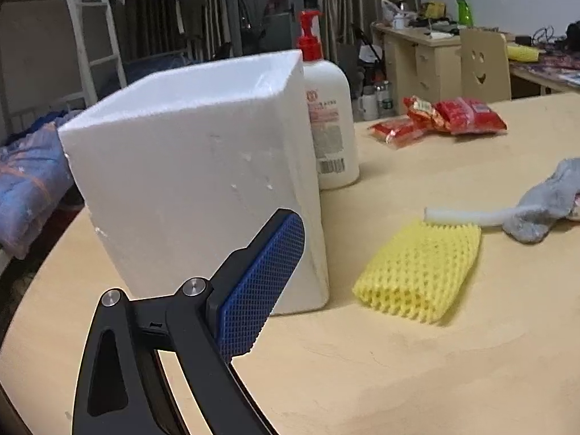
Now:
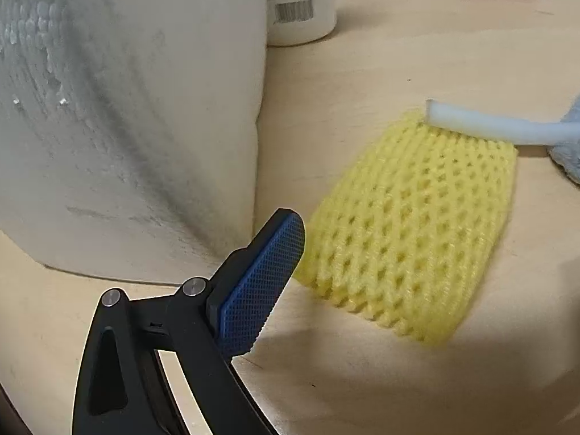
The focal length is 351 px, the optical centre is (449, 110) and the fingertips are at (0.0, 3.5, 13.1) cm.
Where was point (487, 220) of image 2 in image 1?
[461, 265]
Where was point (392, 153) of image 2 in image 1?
[405, 238]
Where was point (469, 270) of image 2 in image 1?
[449, 288]
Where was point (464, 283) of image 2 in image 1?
[446, 294]
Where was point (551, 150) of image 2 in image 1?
[503, 226]
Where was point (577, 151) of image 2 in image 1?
[515, 221]
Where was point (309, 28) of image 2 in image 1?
[342, 177]
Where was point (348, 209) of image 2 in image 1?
[382, 266]
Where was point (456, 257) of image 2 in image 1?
[442, 283]
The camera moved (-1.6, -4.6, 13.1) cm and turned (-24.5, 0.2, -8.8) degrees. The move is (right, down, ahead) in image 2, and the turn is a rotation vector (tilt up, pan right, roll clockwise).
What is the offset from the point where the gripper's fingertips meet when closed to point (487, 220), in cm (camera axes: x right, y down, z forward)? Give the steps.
Same point in image 1: (461, 265)
Lens distortion: too large to triangulate
Depth ≈ 14.0 cm
Right of the camera ≈ 1.6 cm
Down from the camera ≈ 4.6 cm
Offset = (right, down, depth) − fingertips = (1.6, 4.6, 14.0) − (0.0, 3.5, 13.1) = (1.6, 1.1, 0.9) cm
Would closing now pinch that exact spot? maybe
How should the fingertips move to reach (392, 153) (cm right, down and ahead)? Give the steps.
Same point in image 1: (405, 238)
Lens distortion: too large to triangulate
Depth ≈ 15.9 cm
Right of the camera = (x − centre x) × depth ÷ focal length = (392 − 449) × 15.9 ÷ 351 = -2.6 cm
Down from the camera = (y − centre y) × depth ÷ focal length = (153 − 110) × 15.9 ÷ 351 = 1.9 cm
Offset = (right, down, depth) − fingertips = (-2.6, 1.9, 15.9) − (0.0, 3.5, 13.1) = (-2.6, -1.6, 2.8) cm
Would closing now pinch that exact spot? no
